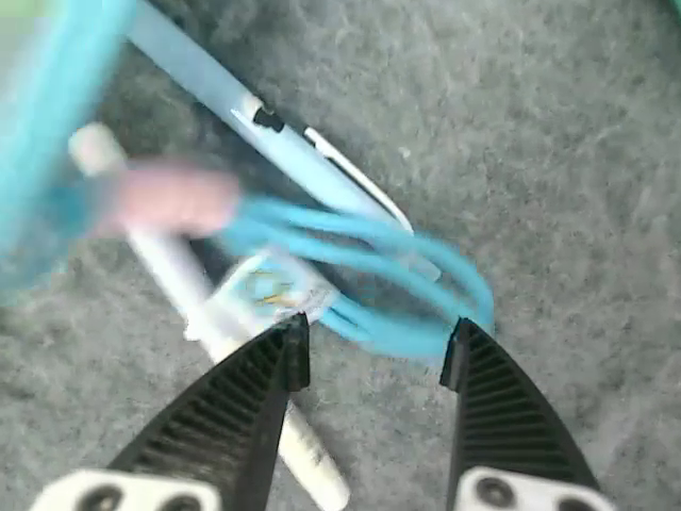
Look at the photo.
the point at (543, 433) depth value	0.088 m.
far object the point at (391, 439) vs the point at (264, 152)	The point at (391, 439).
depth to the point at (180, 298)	0.153 m.
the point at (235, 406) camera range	0.097 m.
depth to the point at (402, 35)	0.141 m.
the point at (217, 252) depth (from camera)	0.152 m.
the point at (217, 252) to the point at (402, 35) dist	0.086 m.
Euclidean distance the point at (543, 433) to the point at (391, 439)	0.089 m.
